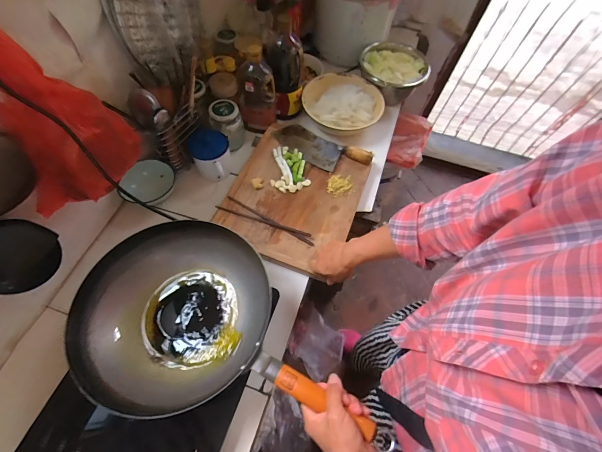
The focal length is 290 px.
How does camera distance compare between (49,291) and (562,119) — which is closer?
(49,291)

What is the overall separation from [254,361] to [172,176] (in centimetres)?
53.7

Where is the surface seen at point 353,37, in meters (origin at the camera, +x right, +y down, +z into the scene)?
(0.184, -0.656, 1.023)

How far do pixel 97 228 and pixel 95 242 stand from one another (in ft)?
0.11

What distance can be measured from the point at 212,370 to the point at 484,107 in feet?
7.13

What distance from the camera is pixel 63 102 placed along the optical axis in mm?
448

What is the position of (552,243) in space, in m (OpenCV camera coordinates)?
(0.209, 0.014, 0.244)

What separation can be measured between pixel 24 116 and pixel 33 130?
0.02 m

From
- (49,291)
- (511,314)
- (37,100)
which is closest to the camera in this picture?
(511,314)

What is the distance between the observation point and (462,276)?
1.064 ft

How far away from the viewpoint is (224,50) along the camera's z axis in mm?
964

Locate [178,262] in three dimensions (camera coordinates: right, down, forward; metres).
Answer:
(-0.237, 0.070, 0.567)

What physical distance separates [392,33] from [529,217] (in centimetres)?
126.1

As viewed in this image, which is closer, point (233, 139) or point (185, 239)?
point (185, 239)

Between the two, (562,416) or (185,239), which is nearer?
(562,416)

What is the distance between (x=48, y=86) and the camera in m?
0.43

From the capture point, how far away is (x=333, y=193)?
2.449 feet

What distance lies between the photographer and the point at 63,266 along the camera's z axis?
639mm

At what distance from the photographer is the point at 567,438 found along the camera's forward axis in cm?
18.1

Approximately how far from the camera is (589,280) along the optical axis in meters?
0.20

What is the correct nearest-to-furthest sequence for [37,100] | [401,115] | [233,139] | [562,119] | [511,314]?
1. [511,314]
2. [37,100]
3. [233,139]
4. [401,115]
5. [562,119]

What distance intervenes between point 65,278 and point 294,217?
51.8cm

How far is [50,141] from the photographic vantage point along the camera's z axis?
445 millimetres
